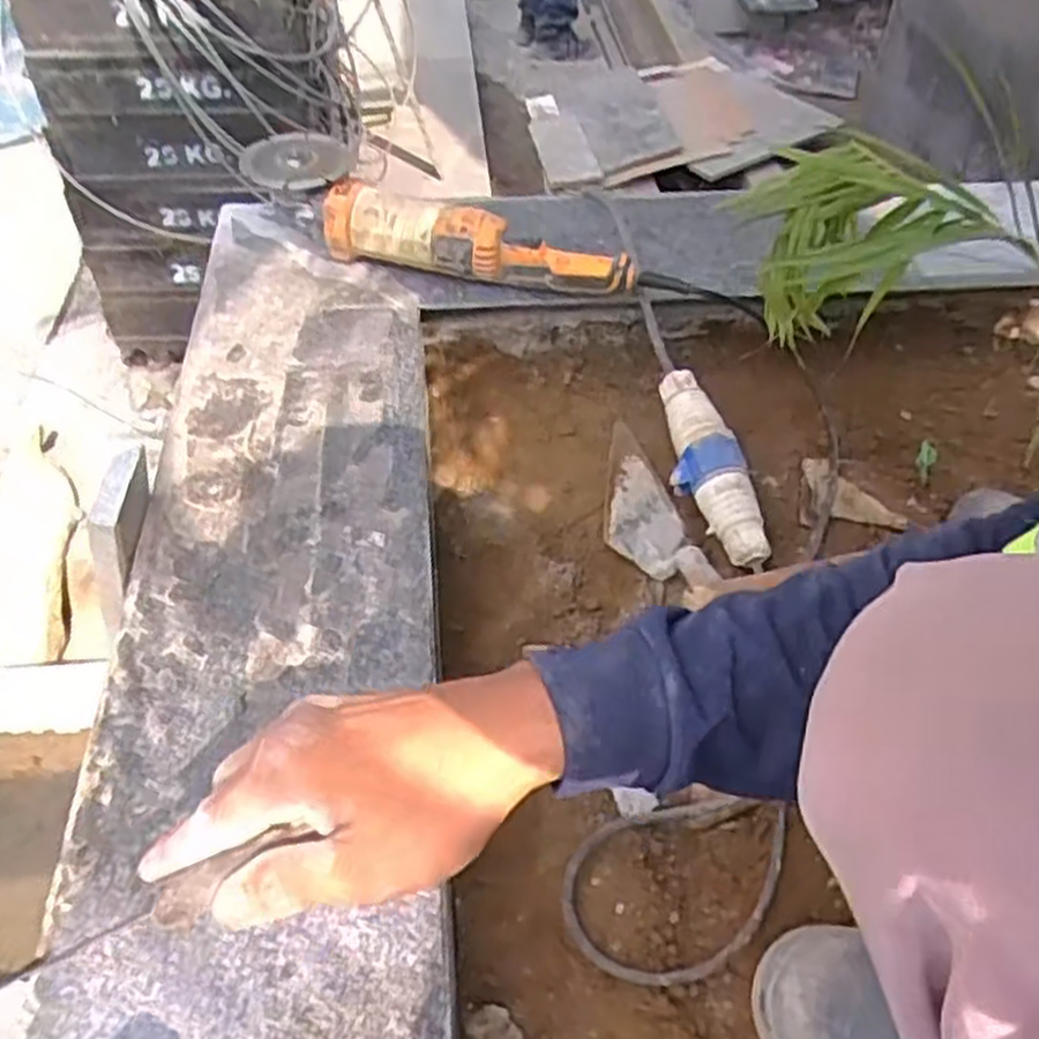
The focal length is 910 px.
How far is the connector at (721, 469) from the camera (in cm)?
80.8
